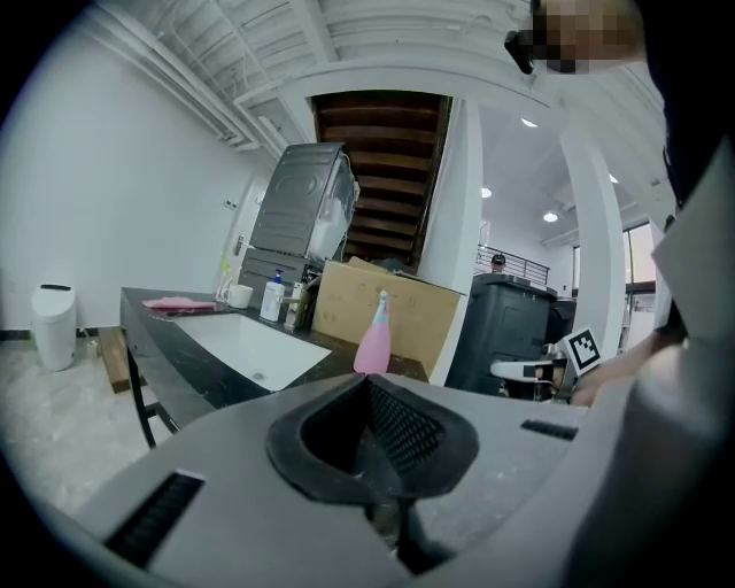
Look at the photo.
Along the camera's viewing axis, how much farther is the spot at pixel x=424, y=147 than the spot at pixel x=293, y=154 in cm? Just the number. 37.1
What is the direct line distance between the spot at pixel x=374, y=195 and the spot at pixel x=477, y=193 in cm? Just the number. 154.5
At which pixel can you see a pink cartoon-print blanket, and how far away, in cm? no pink cartoon-print blanket in this image
